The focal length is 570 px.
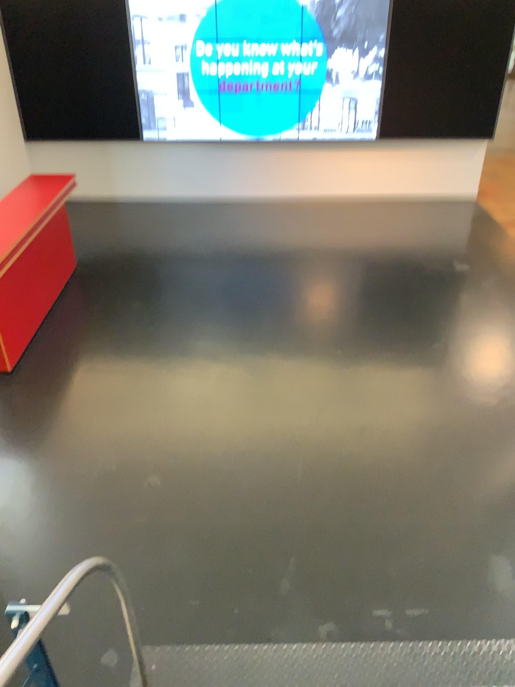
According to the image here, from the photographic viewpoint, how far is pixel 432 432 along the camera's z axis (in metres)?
4.05

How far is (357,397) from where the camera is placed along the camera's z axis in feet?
14.5

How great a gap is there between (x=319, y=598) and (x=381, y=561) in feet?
1.42

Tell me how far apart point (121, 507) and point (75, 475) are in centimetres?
44

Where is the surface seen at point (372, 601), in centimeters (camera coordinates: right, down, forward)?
(60, 136, 293)

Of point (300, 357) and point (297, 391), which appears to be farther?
point (300, 357)

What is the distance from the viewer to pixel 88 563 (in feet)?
5.59

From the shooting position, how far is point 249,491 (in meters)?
3.59

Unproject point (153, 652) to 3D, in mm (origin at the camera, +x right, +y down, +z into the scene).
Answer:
(-461, 1407, 2541)

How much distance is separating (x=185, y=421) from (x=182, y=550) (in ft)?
3.68

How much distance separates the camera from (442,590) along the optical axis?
9.82ft

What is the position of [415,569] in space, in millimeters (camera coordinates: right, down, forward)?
(869, 1268, 3109)

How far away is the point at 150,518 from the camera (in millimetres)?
3395

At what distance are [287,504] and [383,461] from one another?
0.75 m

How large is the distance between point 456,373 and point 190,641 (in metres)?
3.03

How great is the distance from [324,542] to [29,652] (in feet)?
6.58

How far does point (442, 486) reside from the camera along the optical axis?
11.9ft

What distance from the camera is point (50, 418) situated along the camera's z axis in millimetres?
4152

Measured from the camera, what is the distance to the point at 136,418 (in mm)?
4168
